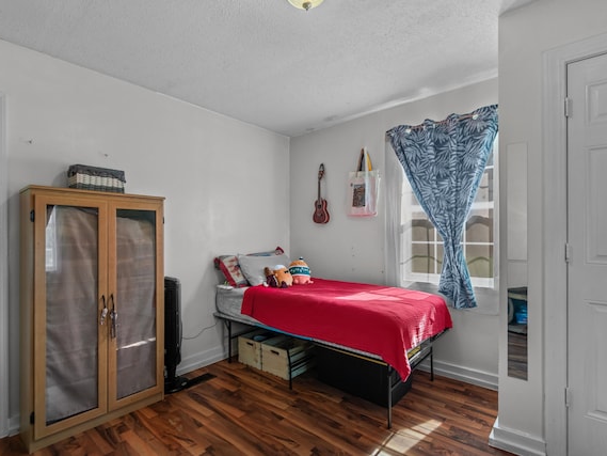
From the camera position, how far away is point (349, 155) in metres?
3.68

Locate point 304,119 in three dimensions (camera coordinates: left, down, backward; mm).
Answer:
(-7, -1233, -3606)

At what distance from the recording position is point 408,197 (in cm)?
328

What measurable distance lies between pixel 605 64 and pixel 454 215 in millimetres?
1393

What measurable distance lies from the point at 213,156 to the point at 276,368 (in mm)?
2234

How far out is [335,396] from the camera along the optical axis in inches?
101

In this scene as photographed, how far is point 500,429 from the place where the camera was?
1.94 metres

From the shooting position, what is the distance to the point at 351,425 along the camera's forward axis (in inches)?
85.7

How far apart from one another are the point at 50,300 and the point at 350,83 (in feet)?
9.13

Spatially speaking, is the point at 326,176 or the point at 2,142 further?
the point at 326,176

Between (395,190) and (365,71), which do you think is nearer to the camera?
(365,71)

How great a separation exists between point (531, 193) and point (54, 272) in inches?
117

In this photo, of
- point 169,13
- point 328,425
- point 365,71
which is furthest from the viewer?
point 365,71

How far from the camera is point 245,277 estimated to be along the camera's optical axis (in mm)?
3287

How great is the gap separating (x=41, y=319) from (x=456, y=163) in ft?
10.9

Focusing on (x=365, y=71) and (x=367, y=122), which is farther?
(x=367, y=122)

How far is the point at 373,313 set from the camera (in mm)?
2191

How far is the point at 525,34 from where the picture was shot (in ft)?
6.20

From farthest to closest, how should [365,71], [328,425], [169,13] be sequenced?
[365,71], [328,425], [169,13]

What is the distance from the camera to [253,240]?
3.79m

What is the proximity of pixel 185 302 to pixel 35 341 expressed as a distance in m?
1.29

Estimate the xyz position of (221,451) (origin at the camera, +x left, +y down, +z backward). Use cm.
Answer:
(50, 135, -192)

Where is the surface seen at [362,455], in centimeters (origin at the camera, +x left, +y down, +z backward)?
(-34, 133, -188)
